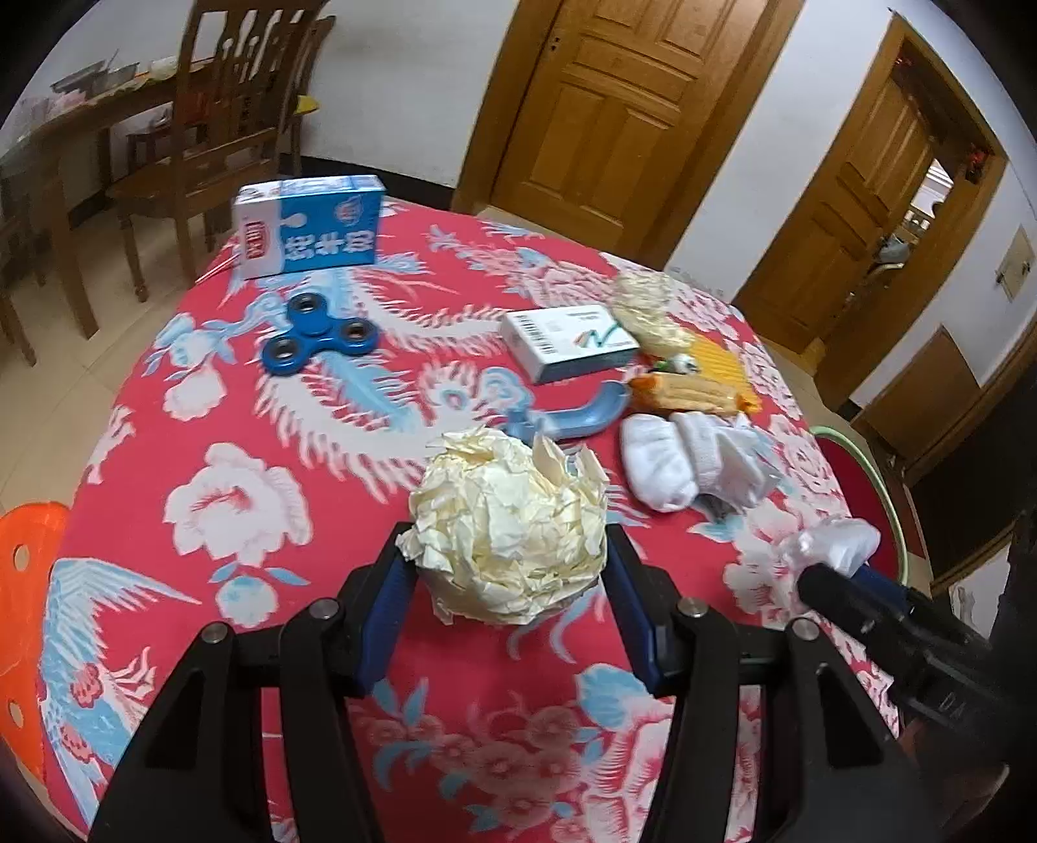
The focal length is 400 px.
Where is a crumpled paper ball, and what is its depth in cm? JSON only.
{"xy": [508, 525], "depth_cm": 9.2}
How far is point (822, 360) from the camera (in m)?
1.995
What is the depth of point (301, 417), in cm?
18.2
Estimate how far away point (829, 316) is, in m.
1.809
